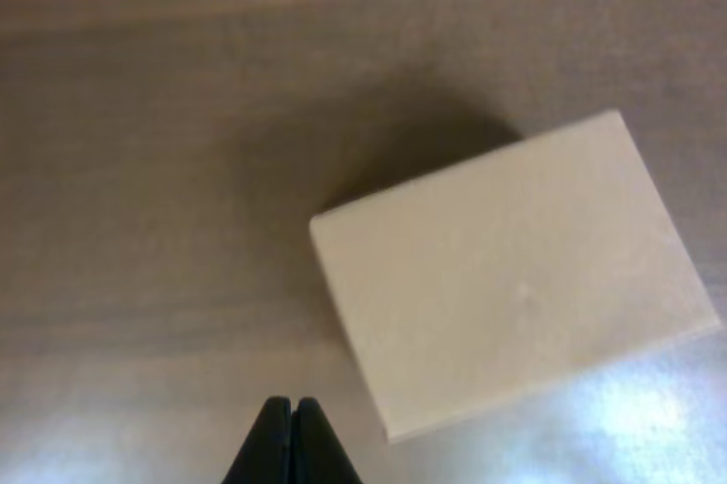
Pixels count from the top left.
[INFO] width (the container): 14.3 cm.
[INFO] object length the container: 20.5 cm.
